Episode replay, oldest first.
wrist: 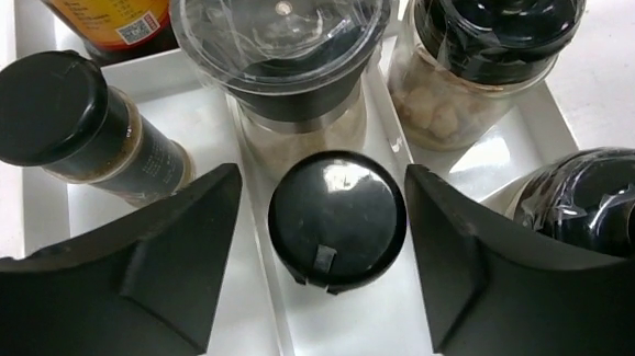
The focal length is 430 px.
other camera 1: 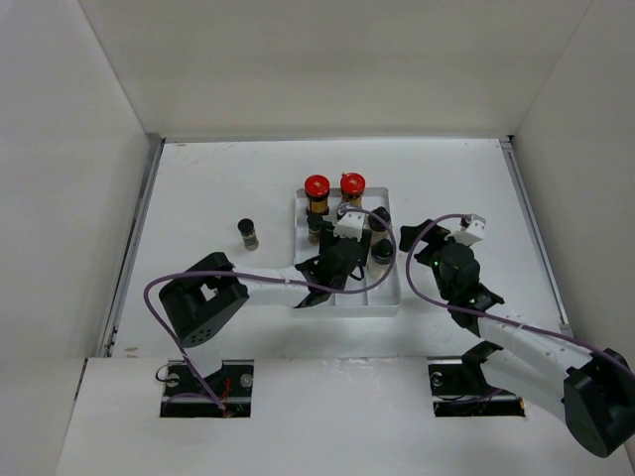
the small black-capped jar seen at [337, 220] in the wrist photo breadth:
3.9 cm
